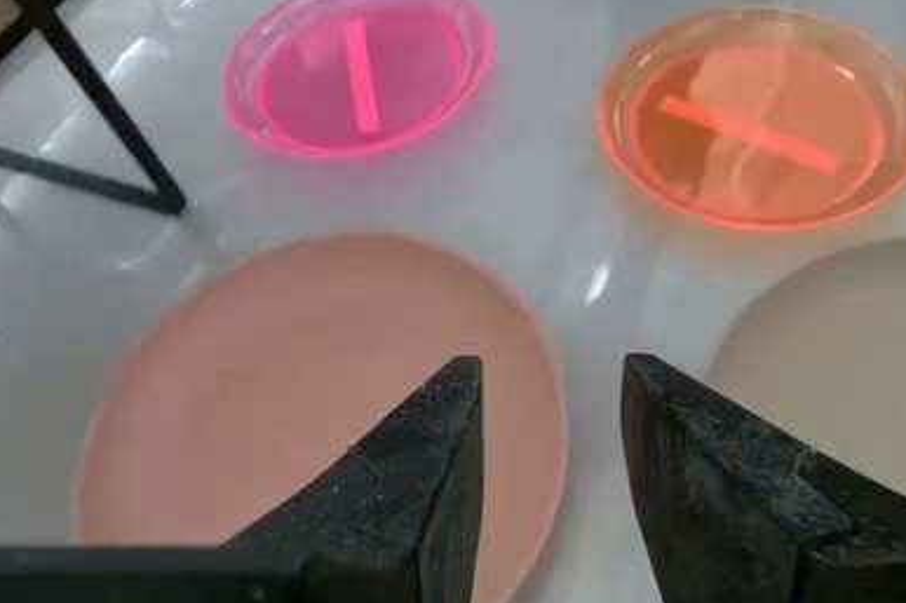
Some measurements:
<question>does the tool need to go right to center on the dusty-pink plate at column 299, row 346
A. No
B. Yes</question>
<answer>A.</answer>
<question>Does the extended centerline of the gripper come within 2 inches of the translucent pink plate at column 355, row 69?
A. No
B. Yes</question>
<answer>A.</answer>
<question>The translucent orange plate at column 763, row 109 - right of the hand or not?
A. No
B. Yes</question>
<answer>B.</answer>
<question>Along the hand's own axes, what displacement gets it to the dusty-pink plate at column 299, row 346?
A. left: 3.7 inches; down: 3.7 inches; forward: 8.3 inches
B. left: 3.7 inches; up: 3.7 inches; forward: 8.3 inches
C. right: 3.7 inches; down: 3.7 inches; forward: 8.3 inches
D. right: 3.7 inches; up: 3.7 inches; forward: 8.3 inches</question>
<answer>A.</answer>
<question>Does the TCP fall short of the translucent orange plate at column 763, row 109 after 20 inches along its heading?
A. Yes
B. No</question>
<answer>B.</answer>
